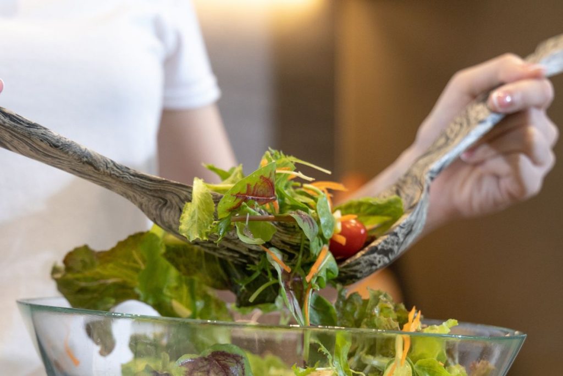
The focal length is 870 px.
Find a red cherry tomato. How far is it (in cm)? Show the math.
Position in the image: (351, 238)
Opposite edges: (335, 257), (361, 222)
Size in the image = sqrt((361 - 335)^2 + (257 - 222)^2) = 44 px
Physical size ≈ 2.5 cm
Distance from the camera = focal length * physical size / size in the image = 870 * 2.5 / 44 = 49.4 cm
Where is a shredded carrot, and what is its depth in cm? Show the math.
Position in the image: (409, 328)
Opposite edges: (401, 365), (415, 307)
Size in the image = sqrt((415 - 401)^2 + (365 - 307)^2) = 60 px
Physical size ≈ 3.2 cm
Distance from the camera = focal length * physical size / size in the image = 870 * 3.2 / 60 = 46.4 cm
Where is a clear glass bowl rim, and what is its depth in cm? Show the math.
Position in the image: (300, 328)
Opposite edges: (16, 300), (524, 336)
Size in the image = sqrt((524 - 16)^2 + (336 - 300)^2) = 509 px
Physical size ≈ 25.3 cm
Distance from the camera = focal length * physical size / size in the image = 870 * 25.3 / 509 = 43.2 cm
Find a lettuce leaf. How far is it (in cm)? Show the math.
Position in the image: (134, 281)
Opposite edges: (54, 265), (225, 304)
Size in the image = sqrt((225 - 54)^2 + (304 - 265)^2) = 175 px
Physical size ≈ 11.0 cm
Distance from the camera = focal length * physical size / size in the image = 870 * 11.0 / 175 = 54.7 cm
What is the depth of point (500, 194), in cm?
73.6
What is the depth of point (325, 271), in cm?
46.5
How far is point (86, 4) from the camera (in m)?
0.694
